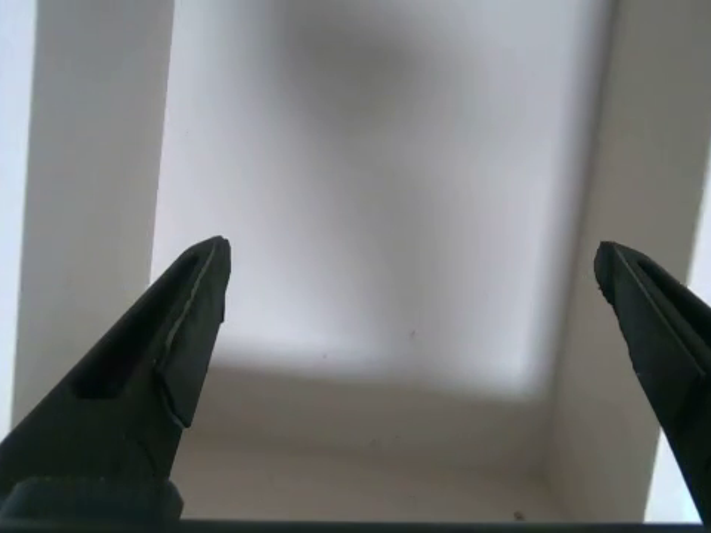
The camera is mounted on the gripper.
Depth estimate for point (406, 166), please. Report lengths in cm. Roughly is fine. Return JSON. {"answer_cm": 36}
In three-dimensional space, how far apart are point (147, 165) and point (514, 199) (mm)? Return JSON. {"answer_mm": 268}
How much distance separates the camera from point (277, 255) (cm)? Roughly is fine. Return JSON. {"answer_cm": 38}
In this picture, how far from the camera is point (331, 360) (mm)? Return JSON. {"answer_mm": 381}
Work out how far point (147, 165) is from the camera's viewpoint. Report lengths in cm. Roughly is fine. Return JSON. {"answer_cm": 35}
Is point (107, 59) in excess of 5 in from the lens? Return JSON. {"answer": true}
